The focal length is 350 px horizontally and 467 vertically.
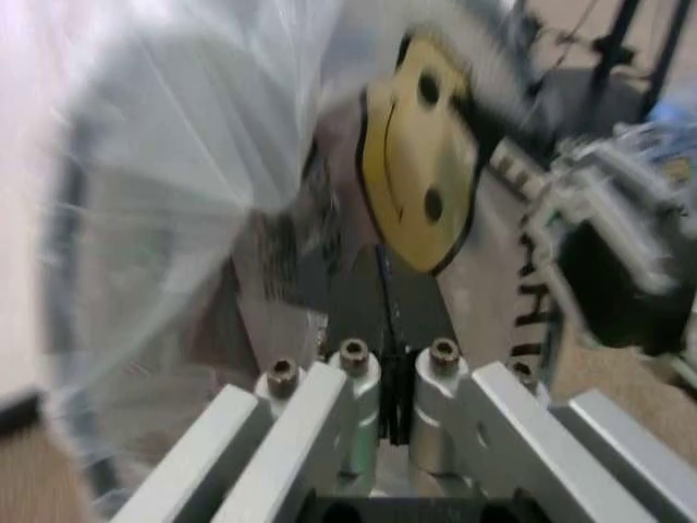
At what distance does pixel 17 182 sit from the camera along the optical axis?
0.291 meters
